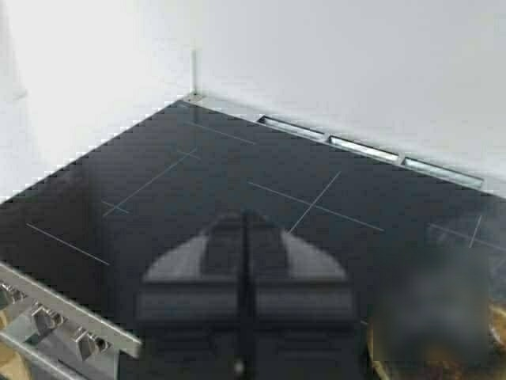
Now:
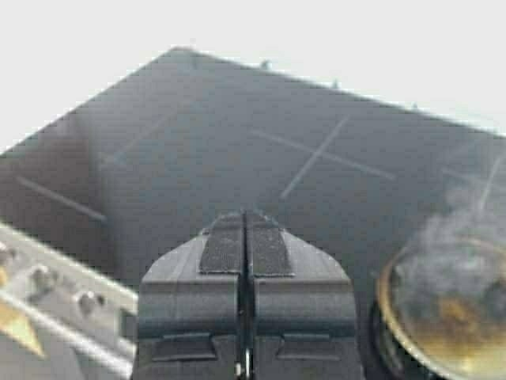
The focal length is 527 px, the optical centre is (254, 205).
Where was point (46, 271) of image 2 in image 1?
[48, 314]
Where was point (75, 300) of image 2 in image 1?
[75, 343]
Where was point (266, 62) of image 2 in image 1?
[264, 119]
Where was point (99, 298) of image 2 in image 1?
[99, 341]
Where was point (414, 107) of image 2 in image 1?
[407, 164]
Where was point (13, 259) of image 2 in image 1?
[16, 303]
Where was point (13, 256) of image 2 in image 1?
[16, 300]
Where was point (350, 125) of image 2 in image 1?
[344, 179]
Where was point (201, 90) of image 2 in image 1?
[202, 143]
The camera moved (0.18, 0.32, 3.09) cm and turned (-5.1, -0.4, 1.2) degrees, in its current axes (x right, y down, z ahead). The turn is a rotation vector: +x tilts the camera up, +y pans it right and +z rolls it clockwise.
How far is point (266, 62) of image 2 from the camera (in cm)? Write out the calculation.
Match in image 1: (264, 119)
Lens distortion: small
With the camera's turn undone = (264, 119) rotated by (5.1, 0.4, -1.2) degrees = (266, 70)
Shift in y = 70 - 62 = 8 px, too small to triangulate
Depth by eye ≈ 93.0 cm
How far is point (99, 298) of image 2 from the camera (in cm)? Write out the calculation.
Match in image 1: (99, 341)
Lens distortion: small
With the camera's turn undone = (99, 341) rotated by (5.1, 0.4, -1.2) degrees = (108, 295)
Shift in x = 108 - 99 = 9 px, too small to triangulate
Depth by eye ≈ 64.9 cm
